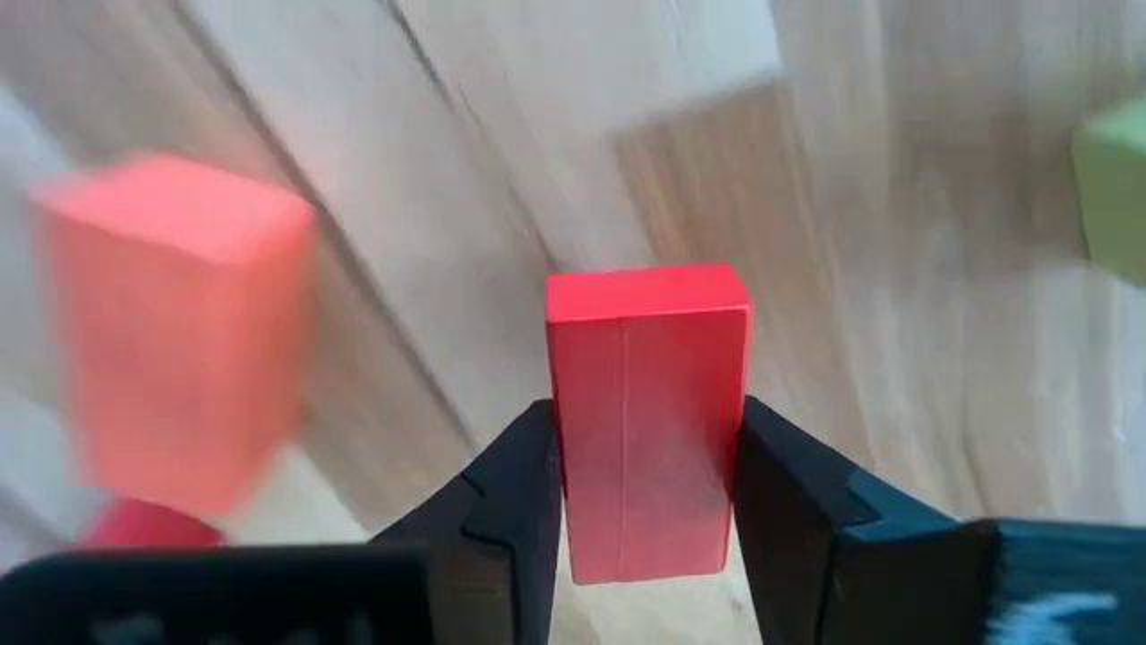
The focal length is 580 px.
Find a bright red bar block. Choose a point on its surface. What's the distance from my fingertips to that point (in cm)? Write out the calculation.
Where the fingertips would meet: at (640, 423), depth ≈ 10.9 cm
Bright red bar block: at (650, 328), depth ≈ 8.5 cm
Ahead = object depth - fingertip depth = 8.5 - 10.9 = -2.4 cm
Right of the fingertips ≈ -0.1 cm
Down from the fingertips ≈ -1.8 cm
Straight-line distance = √(ahead² + right² + down²) = √((-2.4)² + (-0.1)² + (-1.8)²) = 3.0 cm
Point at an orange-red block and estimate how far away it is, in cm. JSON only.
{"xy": [176, 239], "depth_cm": 8.9}
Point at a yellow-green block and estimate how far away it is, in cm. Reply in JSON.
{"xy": [1112, 137], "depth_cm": 9.4}
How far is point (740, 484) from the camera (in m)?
0.089
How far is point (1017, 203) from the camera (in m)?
0.109
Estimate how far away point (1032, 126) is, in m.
0.102
